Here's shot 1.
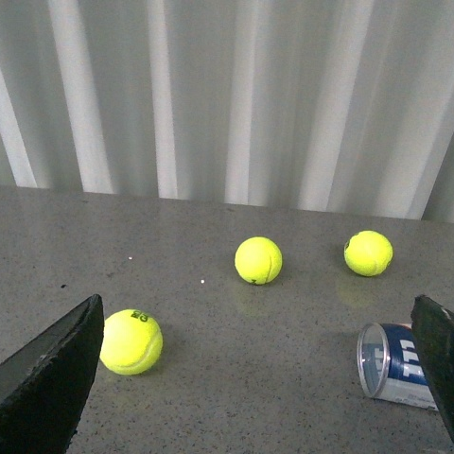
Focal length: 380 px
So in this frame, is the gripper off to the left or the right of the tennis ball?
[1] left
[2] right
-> [2] right
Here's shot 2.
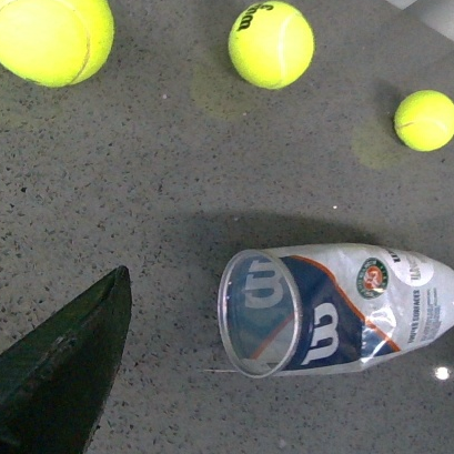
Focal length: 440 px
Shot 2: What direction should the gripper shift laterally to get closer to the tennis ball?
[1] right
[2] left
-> [2] left
